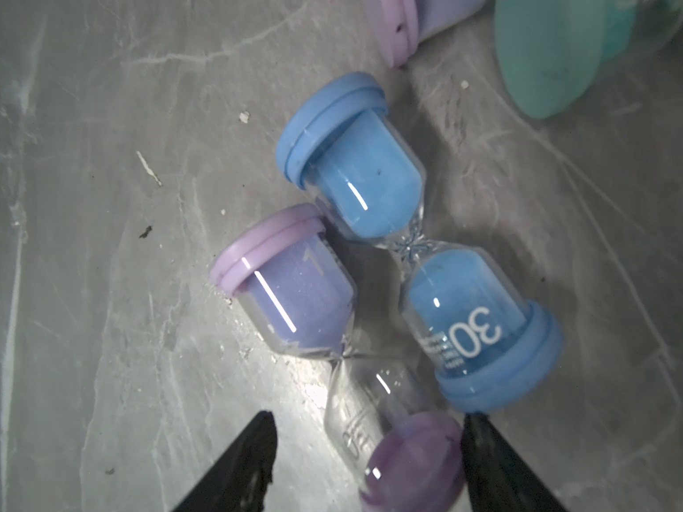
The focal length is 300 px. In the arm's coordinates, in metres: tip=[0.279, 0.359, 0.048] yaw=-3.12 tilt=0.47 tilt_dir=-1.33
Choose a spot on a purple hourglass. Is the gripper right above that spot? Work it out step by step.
Purple hourglass: pixel (335, 344)
Going straight down, the gripper lands at: (369, 426)
Gap right in the image ≈ -0.013 m
Gap up in the image ≈ 0.023 m
Image right, in the arm's axes = (cos(yaw), sin(yaw)) = (cos(-3.12), sin(-3.12)) = (-1.000, -0.022)
Image up, in the arm's axes = (-sin(yaw), cos(yaw)) = (0.022, -1.000)
Move = gap right × image right + gap up × image up = -0.013 × (-1.000, -0.022) + 0.023 × (0.022, -1.000) = (0.014, -0.023) m
New position = tip + move = (0.279, 0.359) + (0.014, -0.023) = (0.293, 0.336) m
Distance to move = √(0.014² + (-0.023)²) = 0.027 m
Lined up (within 0.02 m)? 0.027 ≥ 0.02, so no
